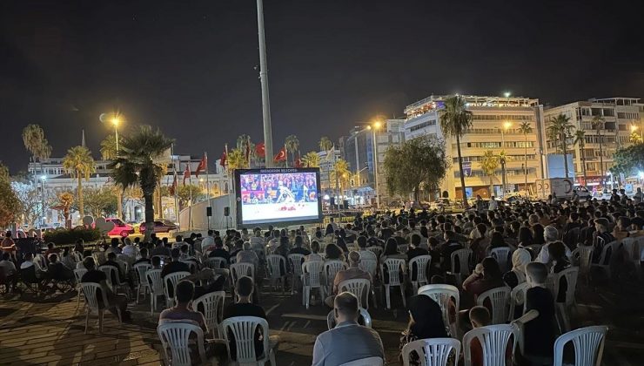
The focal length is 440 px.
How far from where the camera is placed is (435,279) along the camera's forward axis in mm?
6094

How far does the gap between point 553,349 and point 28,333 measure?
29.3 ft

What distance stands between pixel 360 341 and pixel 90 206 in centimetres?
7670

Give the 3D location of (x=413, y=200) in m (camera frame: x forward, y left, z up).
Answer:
(45.03, -9.31, -1.81)

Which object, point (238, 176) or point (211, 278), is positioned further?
point (238, 176)

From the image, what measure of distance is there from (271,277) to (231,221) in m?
20.5

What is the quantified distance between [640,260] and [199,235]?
12.5 meters

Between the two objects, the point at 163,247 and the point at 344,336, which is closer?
the point at 344,336

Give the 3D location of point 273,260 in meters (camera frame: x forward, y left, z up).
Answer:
(10.53, 1.15, -1.85)

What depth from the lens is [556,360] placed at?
358 centimetres

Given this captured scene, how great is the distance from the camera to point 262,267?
12.1 m

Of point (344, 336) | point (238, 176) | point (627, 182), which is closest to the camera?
point (344, 336)

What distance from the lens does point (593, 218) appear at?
38.0ft

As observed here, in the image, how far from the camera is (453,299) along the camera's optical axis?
5.62m

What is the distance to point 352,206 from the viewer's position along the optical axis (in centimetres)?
6088

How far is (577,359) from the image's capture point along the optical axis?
11.9ft

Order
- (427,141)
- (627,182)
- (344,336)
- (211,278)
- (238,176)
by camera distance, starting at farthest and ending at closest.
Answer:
1. (627,182)
2. (427,141)
3. (238,176)
4. (211,278)
5. (344,336)

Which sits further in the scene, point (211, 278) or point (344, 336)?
point (211, 278)

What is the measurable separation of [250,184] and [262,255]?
10983 mm

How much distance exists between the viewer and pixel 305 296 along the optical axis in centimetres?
914

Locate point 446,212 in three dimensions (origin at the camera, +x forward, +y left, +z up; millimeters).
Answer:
(33938, -9482, -2229)

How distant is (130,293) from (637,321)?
34.9 feet

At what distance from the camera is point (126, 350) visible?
6.93 meters
